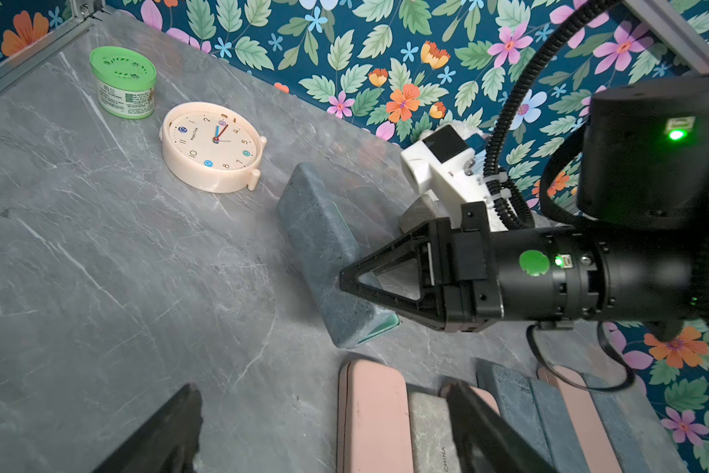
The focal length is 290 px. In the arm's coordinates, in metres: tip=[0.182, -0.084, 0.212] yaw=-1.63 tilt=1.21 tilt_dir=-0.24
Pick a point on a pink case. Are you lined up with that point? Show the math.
Pink case: pixel (374, 466)
Going straight down, the gripper lands at: (218, 456)
Error right in the image ≈ 0.129 m
Error up in the image ≈ -0.004 m
Image right, in the arm's axes = (cos(yaw), sin(yaw)) = (cos(-1.63), sin(-1.63)) = (-0.059, -0.998)
Image up, in the arm's axes = (-sin(yaw), cos(yaw)) = (0.998, -0.059)
Move = error right × image right + error up × image up = 0.129 × (-0.059, -0.998) + (-0.004) × (0.998, -0.059) = (-0.012, -0.129) m
New position = tip + move = (0.182, -0.084) + (-0.012, -0.129) = (0.170, -0.213) m
Distance to move = √((-0.012)² + (-0.129)²) = 0.130 m
Lined up (within 0.02 m)? 0.130 ≥ 0.02, so no
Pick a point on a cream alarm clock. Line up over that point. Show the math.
Cream alarm clock: pixel (212, 145)
Going straight down, the gripper lands at: (218, 456)
Error right in the image ≈ -0.087 m
Error up in the image ≈ 0.306 m
Image right, in the arm's axes = (cos(yaw), sin(yaw)) = (cos(-1.63), sin(-1.63)) = (-0.059, -0.998)
Image up, in the arm's axes = (-sin(yaw), cos(yaw)) = (0.998, -0.059)
Move = error right × image right + error up × image up = -0.087 × (-0.059, -0.998) + 0.306 × (0.998, -0.059) = (0.311, 0.069) m
New position = tip + move = (0.182, -0.084) + (0.311, 0.069) = (0.493, -0.015) m
Distance to move = √(0.311² + 0.069²) = 0.319 m
Lined up before the move (within 0.02 m)? 0.319 ≥ 0.02, so no
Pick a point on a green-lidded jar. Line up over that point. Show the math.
Green-lidded jar: pixel (123, 69)
Going straight down, the gripper lands at: (218, 456)
Error right in the image ≈ -0.207 m
Error up in the image ≈ 0.350 m
Image right, in the arm's axes = (cos(yaw), sin(yaw)) = (cos(-1.63), sin(-1.63)) = (-0.059, -0.998)
Image up, in the arm's axes = (-sin(yaw), cos(yaw)) = (0.998, -0.059)
Move = error right × image right + error up × image up = -0.207 × (-0.059, -0.998) + 0.350 × (0.998, -0.059) = (0.362, 0.186) m
New position = tip + move = (0.182, -0.084) + (0.362, 0.186) = (0.544, 0.102) m
Distance to move = √(0.362² + 0.186²) = 0.407 m
Lined up before the move (within 0.02 m)? 0.407 ≥ 0.02, so no
